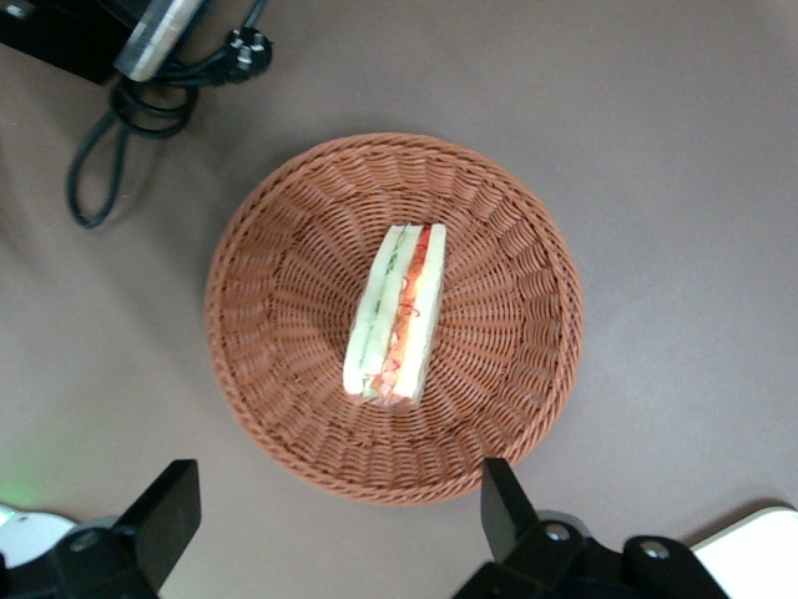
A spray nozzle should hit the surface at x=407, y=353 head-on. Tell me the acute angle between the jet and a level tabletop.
44°
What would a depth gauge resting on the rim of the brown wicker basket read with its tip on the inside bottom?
42 mm
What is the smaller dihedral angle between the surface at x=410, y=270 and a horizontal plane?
45°
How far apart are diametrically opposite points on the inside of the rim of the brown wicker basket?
274 mm
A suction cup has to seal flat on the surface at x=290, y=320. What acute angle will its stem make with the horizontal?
86°
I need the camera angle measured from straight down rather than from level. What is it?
9°
